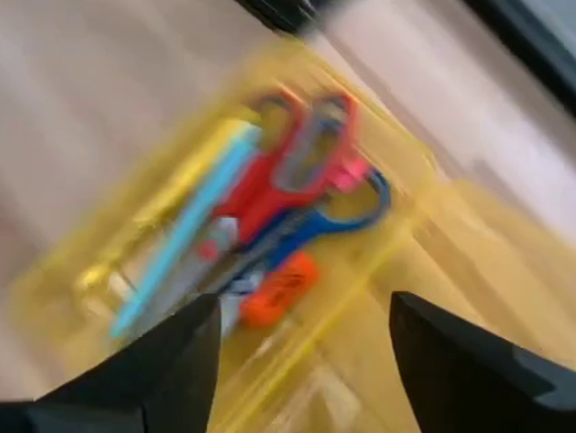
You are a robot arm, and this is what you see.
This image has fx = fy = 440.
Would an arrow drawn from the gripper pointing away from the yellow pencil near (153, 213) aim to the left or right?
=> right
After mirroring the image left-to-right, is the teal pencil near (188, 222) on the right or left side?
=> right
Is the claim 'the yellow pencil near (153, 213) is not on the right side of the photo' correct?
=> yes
